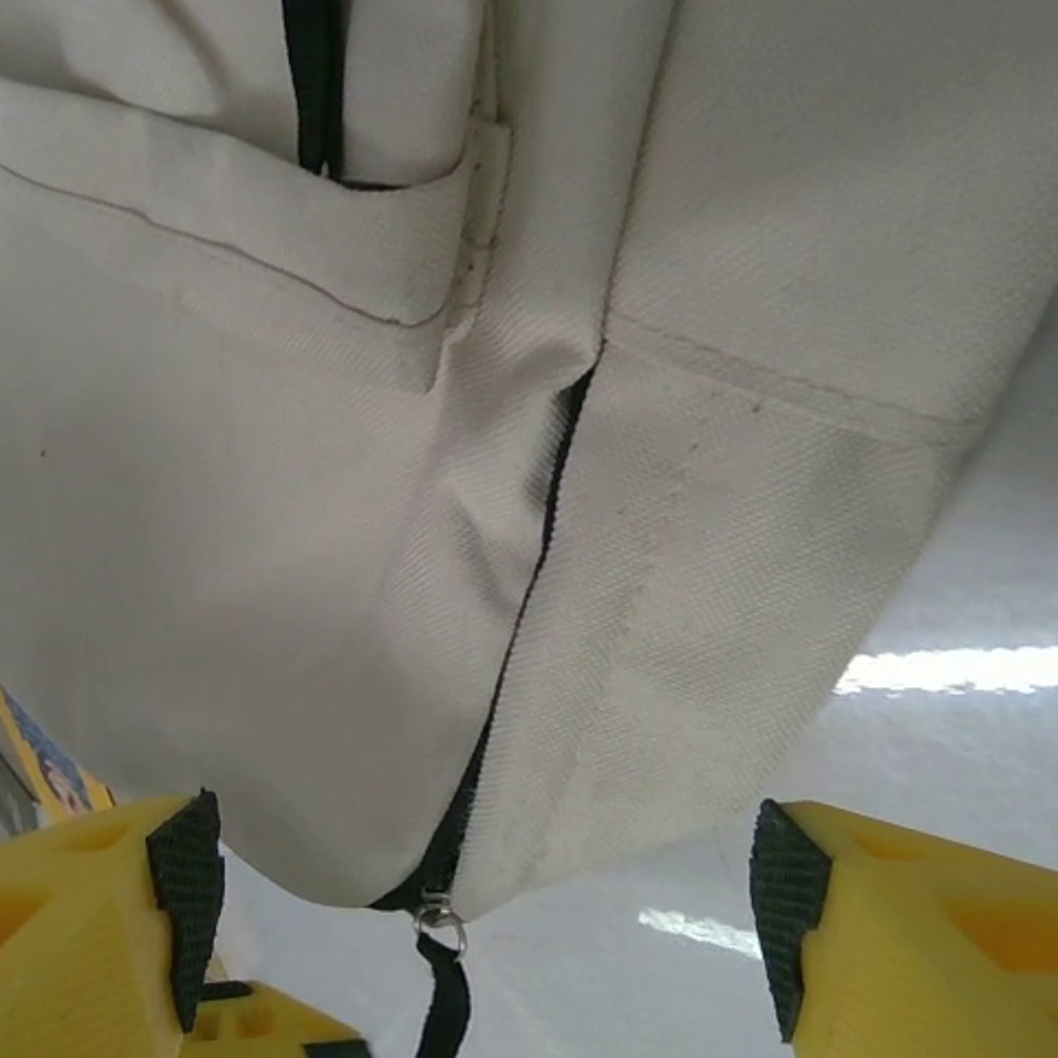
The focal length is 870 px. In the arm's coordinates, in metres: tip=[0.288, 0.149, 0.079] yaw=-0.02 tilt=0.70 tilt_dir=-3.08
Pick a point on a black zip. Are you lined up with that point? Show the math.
Black zip: at (433, 876)
Spot straight below the gripper: (707, 628)
Error right in the image ≈ -0.042 m
Error up in the image ≈ -0.071 m
Image right, in the arm's axes = (cos(yaw), sin(yaw)) = (cos(-0.02), sin(-0.02)) = (1.000, -0.020)
Image up, in the arm's axes = (-sin(yaw), cos(yaw)) = (0.020, 1.000)
Move = error right × image right + error up × image up = -0.042 × (1.000, -0.020) + (-0.071) × (0.020, 1.000) = (-0.043, -0.070) m
New position = tip + move = (0.288, 0.149) + (-0.043, -0.070) = (0.245, 0.079) m
Distance to move = √((-0.043)² + (-0.070)²) = 0.082 m
Lined up (within 0.02 m)? 0.082 ≥ 0.02, so no
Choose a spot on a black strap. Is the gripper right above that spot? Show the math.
Black strap: at (327, 49)
Spot straight below the gripper: (707, 628)
Error right in the image ≈ -0.062 m
Error up in the image ≈ 0.074 m
Image right, in the arm's axes = (cos(yaw), sin(yaw)) = (cos(-0.02), sin(-0.02)) = (1.000, -0.020)
Image up, in the arm's axes = (-sin(yaw), cos(yaw)) = (0.020, 1.000)
Move = error right × image right + error up × image up = -0.062 × (1.000, -0.020) + 0.074 × (0.020, 1.000) = (-0.061, 0.075) m
New position = tip + move = (0.288, 0.149) + (-0.061, 0.075) = (0.227, 0.224) m
Distance to move = √((-0.061)² + 0.075²) = 0.097 m
Lined up (within 0.02 m)? 0.097 ≥ 0.02, so no
